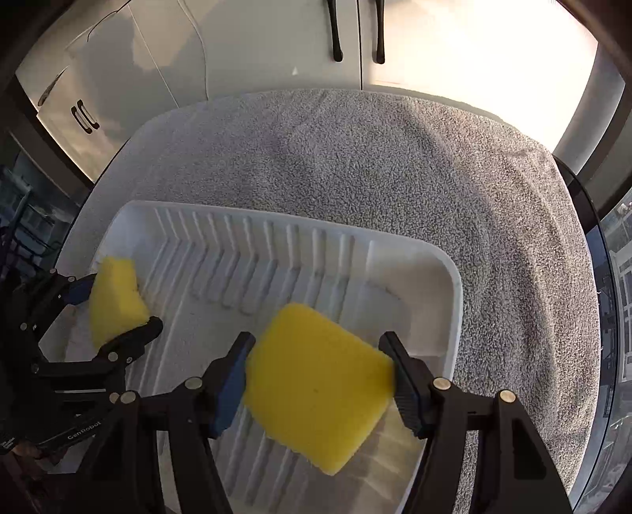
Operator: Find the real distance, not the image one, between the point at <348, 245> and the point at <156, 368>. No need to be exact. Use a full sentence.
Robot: Going straight from the point at <348, 245> to the point at <156, 368> covers 16 cm.
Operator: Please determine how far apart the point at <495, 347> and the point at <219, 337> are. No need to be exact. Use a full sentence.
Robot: The straight-line distance between the point at <495, 347> and the point at <219, 337> is 18 cm.
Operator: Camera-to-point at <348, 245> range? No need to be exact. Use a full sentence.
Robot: Along the camera's viewing axis, the point at <348, 245> is 13 cm out.
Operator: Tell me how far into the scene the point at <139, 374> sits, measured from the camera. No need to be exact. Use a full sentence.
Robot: The range from the camera to the point at <139, 374> is 14 cm.
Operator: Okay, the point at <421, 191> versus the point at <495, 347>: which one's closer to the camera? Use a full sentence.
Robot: Of the point at <421, 191> and the point at <495, 347>, the shallower in depth is the point at <495, 347>.
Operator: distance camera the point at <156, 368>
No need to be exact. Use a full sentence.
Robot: Measured from the camera, the point at <156, 368> is 14 cm away.
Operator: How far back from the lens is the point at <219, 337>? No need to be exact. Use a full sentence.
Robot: Judging by eye, the point at <219, 337> is 14 cm from the camera.
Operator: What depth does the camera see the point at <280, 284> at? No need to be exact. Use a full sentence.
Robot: The photo places the point at <280, 284> at a depth of 15 cm.
